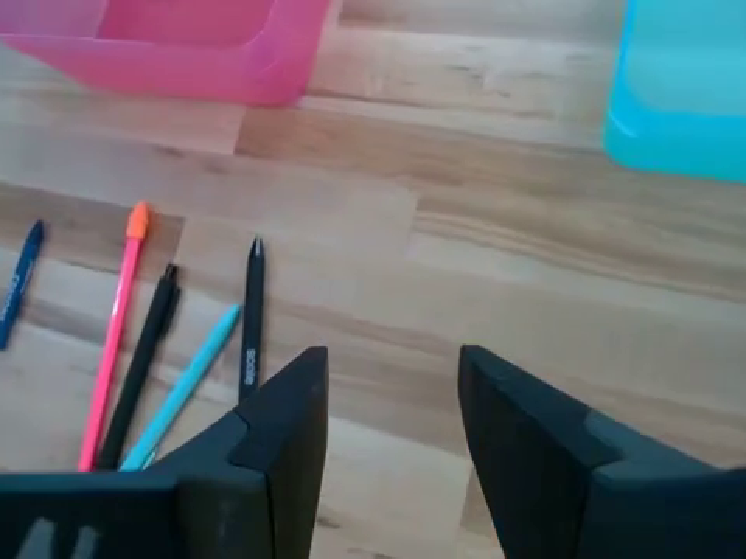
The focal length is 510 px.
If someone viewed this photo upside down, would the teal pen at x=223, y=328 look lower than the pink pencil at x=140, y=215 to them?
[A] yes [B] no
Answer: B
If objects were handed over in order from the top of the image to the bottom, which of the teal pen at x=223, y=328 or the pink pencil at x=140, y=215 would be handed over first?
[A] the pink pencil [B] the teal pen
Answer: A
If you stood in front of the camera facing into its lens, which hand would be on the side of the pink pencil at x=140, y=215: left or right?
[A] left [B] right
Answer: B
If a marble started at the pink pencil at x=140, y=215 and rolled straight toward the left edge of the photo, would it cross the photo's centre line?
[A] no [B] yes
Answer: A
